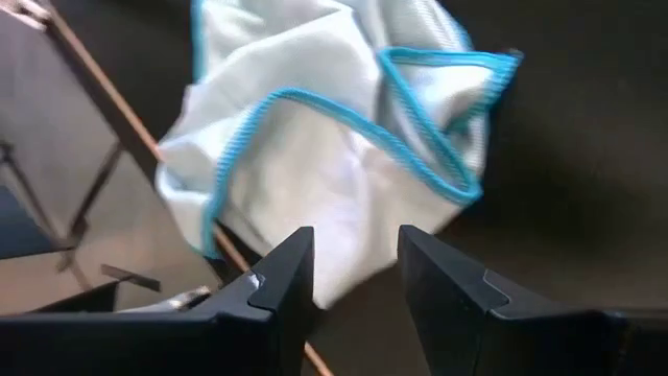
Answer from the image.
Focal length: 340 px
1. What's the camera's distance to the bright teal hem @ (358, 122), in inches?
Roughly 6.0 inches.
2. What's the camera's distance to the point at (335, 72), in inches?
Roughly 6.3 inches.
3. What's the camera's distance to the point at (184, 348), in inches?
Roughly 1.3 inches.
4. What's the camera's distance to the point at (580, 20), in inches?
Roughly 5.2 inches.
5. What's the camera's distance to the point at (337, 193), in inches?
Roughly 6.6 inches.
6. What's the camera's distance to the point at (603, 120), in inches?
Roughly 5.2 inches.
